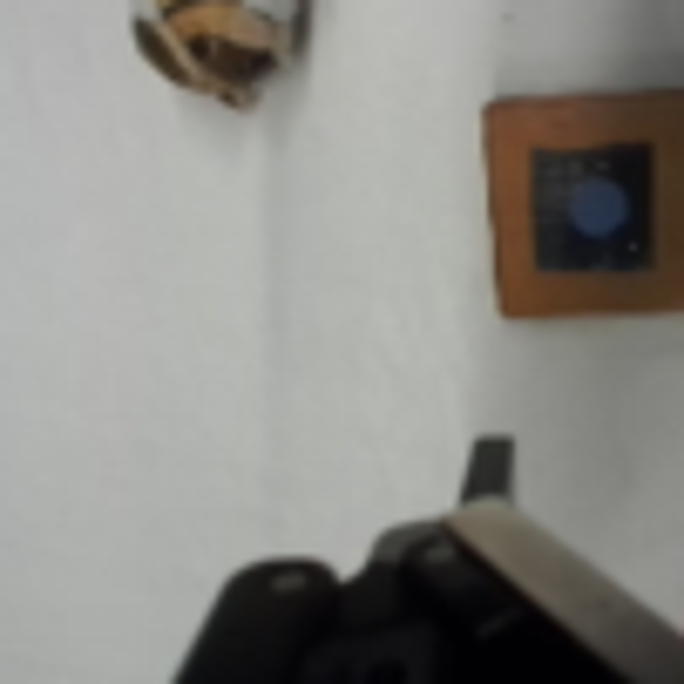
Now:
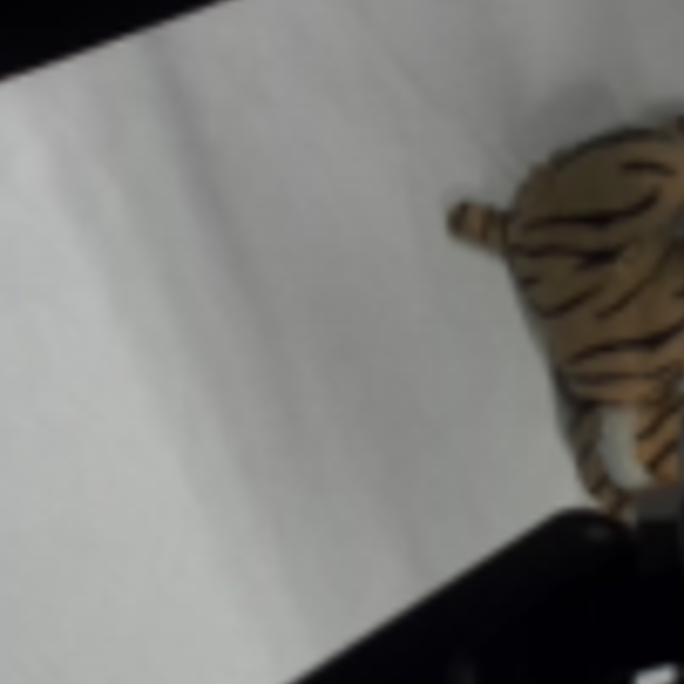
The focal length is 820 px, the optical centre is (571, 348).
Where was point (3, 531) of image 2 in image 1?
out of view
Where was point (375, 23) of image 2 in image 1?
out of view
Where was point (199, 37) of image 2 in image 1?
out of view
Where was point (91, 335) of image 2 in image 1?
out of view
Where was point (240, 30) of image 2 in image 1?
out of view
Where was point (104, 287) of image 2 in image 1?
out of view
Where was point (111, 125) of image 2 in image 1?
out of view
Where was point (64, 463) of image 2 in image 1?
out of view
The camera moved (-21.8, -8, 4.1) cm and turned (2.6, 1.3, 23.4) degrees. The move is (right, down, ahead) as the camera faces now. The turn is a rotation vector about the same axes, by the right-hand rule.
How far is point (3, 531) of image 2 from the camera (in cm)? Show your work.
Match in image 1: out of view, so can't triangulate
Depth by eye ~ 31.2 cm
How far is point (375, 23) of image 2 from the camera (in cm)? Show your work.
Match in image 1: out of view, so can't triangulate
Depth by eye ~ 28.4 cm
